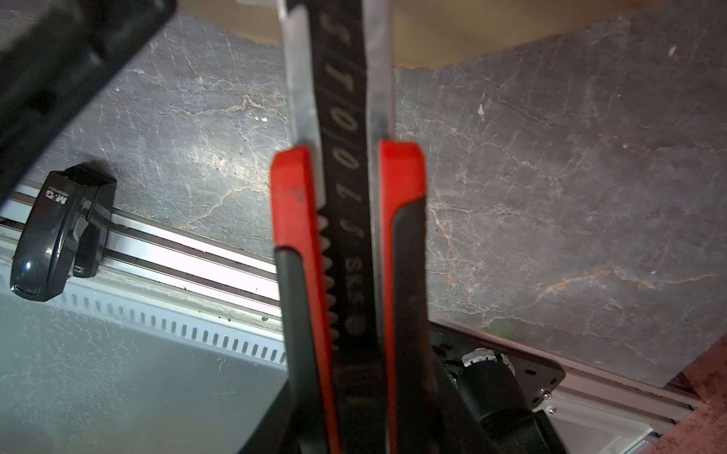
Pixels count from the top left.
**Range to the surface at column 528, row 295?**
28.2 centimeters

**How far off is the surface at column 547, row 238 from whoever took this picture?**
25.4 centimeters

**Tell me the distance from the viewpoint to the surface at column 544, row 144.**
21.8 centimeters

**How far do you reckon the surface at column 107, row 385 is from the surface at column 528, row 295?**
49.7 centimeters

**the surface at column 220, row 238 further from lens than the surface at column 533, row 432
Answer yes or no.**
Yes

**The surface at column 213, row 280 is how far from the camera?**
26.9 centimeters

